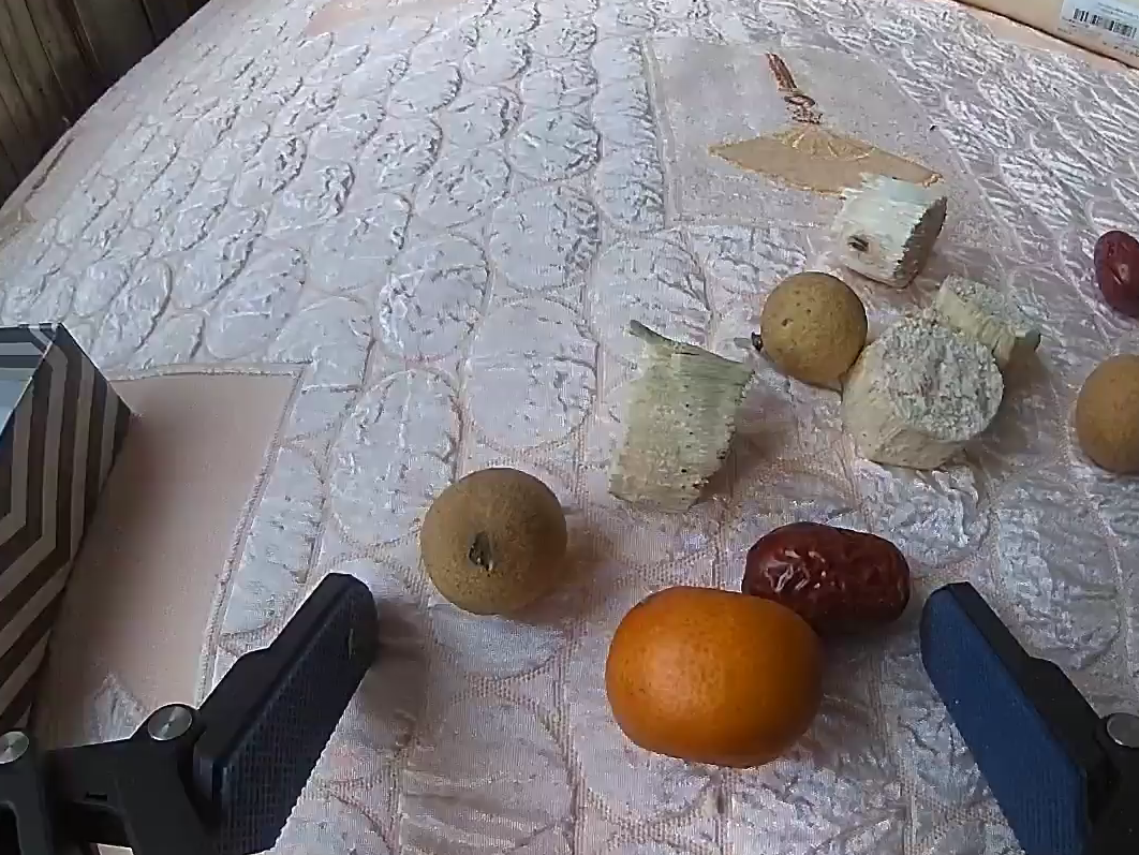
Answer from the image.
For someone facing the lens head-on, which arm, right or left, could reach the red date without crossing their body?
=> Left.
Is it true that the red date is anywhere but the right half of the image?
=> No.
